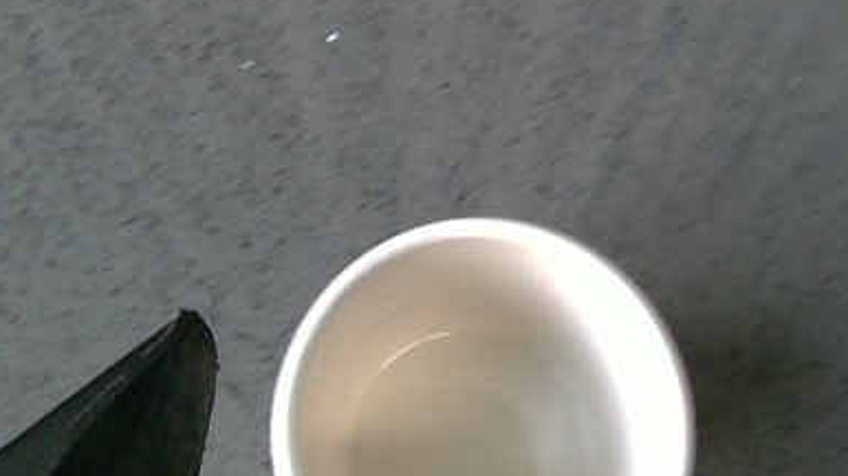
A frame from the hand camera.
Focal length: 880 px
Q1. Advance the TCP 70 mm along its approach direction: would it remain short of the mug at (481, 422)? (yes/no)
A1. Yes

